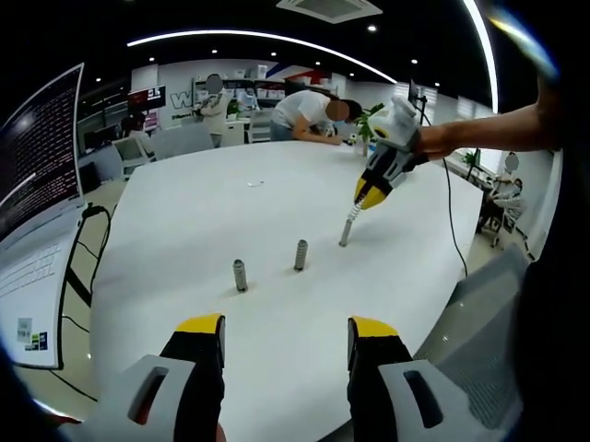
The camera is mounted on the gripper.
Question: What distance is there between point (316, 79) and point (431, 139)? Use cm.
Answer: 686.0 cm

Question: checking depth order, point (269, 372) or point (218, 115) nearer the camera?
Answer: Point (269, 372)

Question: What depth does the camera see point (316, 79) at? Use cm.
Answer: 503.3 cm

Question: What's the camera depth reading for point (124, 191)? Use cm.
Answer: 53.7 cm

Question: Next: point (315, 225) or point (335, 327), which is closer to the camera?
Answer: Point (335, 327)

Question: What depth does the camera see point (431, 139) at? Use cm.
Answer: 23.4 cm

